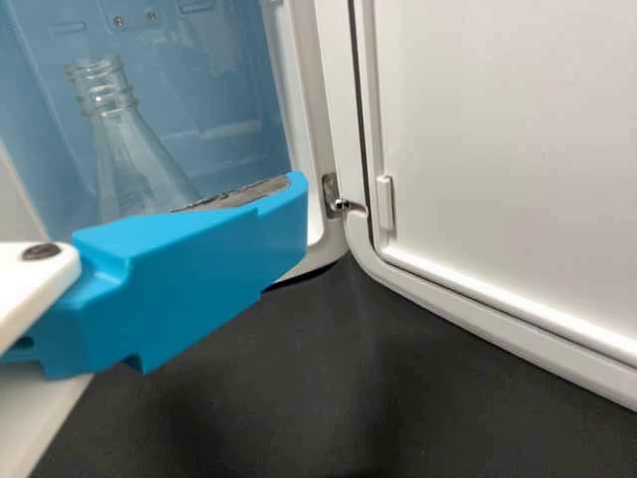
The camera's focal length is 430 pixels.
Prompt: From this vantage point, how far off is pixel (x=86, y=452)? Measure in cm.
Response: 23.1 cm, roughly.

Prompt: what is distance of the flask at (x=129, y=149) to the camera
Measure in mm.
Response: Roughly 316 mm.

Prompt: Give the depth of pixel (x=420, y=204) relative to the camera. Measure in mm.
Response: The camera is 250 mm from pixel (x=420, y=204).

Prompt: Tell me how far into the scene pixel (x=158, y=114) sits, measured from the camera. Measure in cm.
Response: 45.7 cm, roughly.

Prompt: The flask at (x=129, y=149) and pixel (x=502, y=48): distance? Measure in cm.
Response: approx 25.1 cm

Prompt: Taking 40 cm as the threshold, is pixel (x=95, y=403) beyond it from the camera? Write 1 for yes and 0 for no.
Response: 0

